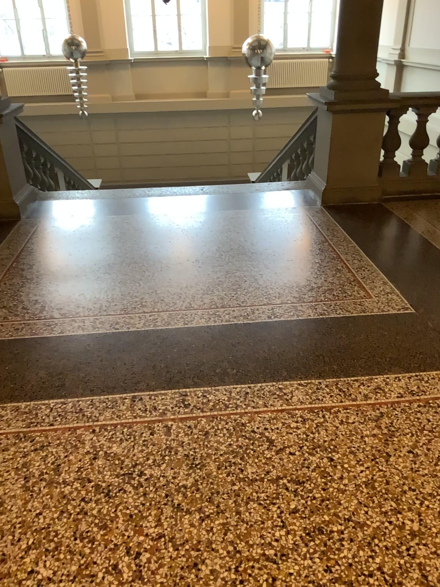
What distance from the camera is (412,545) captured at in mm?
1554

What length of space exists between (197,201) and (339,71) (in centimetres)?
172

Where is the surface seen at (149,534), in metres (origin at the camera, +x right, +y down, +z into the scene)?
(-0.23, 0.81, 1.60)

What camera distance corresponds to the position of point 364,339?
102 inches

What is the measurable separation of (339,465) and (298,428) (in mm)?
235

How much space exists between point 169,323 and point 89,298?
2.04 ft

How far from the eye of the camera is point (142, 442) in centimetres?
196

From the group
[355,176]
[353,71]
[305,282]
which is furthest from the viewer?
[355,176]

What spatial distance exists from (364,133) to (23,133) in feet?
10.1

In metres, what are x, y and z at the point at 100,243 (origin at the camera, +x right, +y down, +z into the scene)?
(-0.94, -0.35, 3.86)

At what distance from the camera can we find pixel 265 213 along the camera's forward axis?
446 cm

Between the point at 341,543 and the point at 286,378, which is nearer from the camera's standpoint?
the point at 341,543

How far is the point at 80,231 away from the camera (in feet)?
13.4

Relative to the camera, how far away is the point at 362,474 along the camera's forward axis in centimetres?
180

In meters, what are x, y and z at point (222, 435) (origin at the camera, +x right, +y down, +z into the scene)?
(0.01, 0.61, 1.99)

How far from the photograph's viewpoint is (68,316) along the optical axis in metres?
2.86

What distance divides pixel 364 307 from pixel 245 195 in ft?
8.01

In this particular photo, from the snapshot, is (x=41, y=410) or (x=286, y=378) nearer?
(x=41, y=410)

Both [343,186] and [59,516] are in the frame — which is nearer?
[59,516]

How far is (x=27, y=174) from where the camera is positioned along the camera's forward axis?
4730 millimetres

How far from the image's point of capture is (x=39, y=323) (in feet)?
9.18

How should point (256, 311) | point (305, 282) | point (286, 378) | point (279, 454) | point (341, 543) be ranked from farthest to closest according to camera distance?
point (305, 282), point (256, 311), point (286, 378), point (279, 454), point (341, 543)

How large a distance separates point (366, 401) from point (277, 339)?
607 mm
